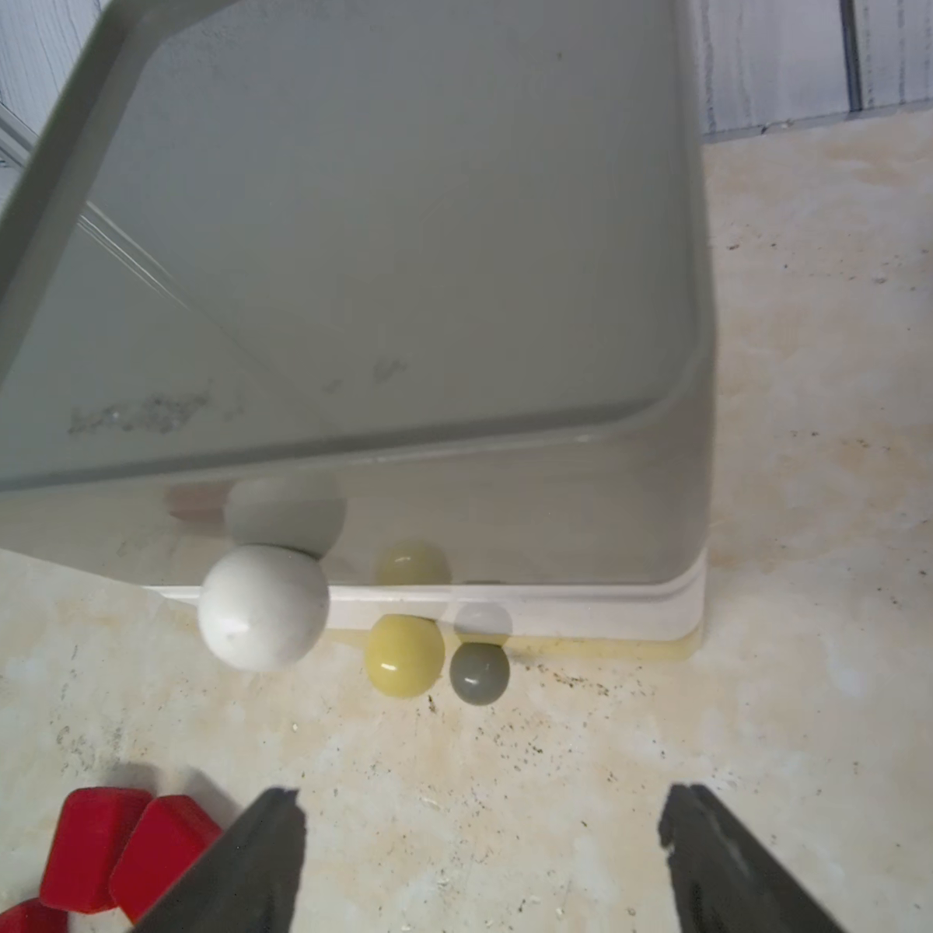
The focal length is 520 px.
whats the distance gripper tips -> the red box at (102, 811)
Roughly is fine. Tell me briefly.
Measured from the fingertips, the red box at (102, 811) is 14 inches away.

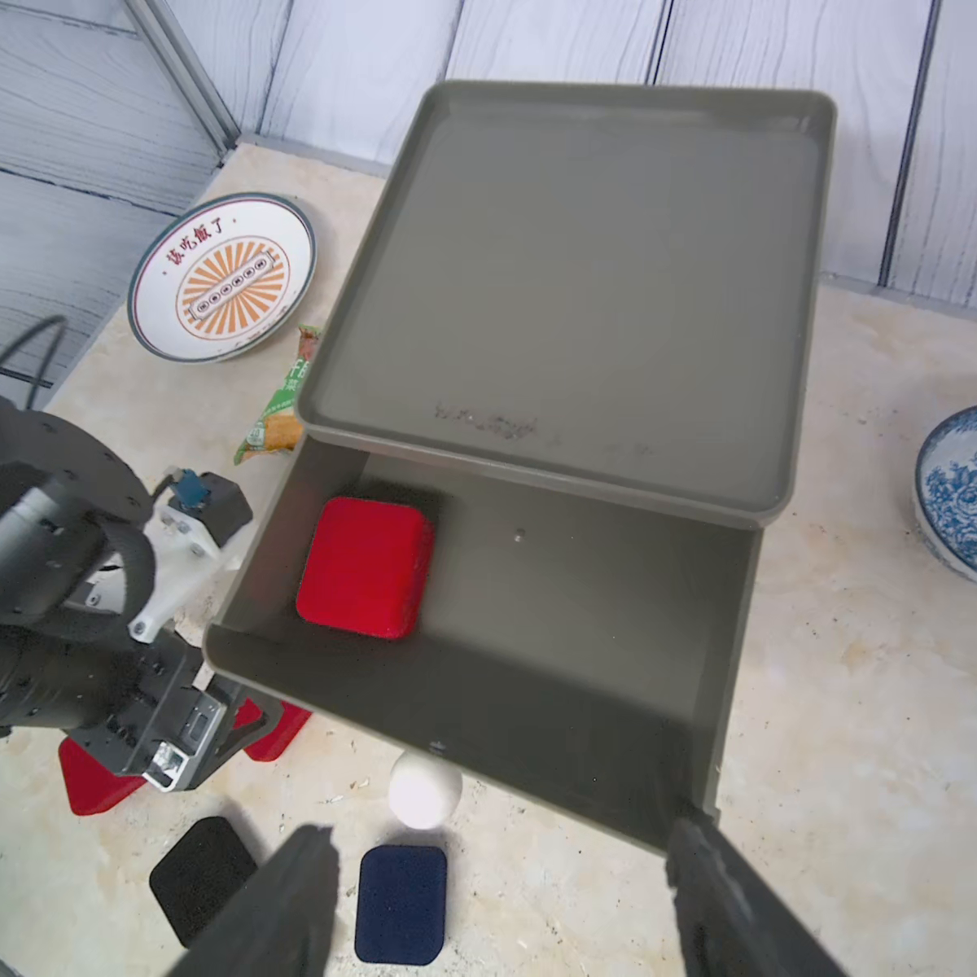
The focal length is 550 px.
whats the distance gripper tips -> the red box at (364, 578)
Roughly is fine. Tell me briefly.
Measured from the fingertips, the red box at (364, 578) is 6 inches away.

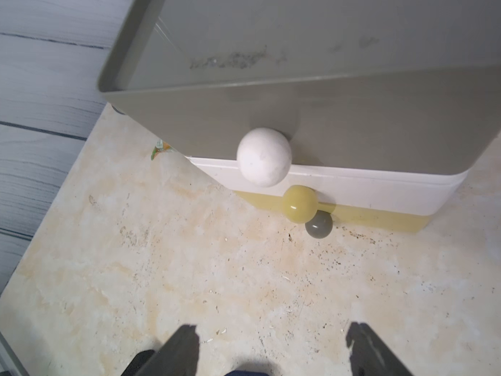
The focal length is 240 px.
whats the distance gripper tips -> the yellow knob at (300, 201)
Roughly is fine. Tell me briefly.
Measured from the fingertips, the yellow knob at (300, 201) is 4 inches away.

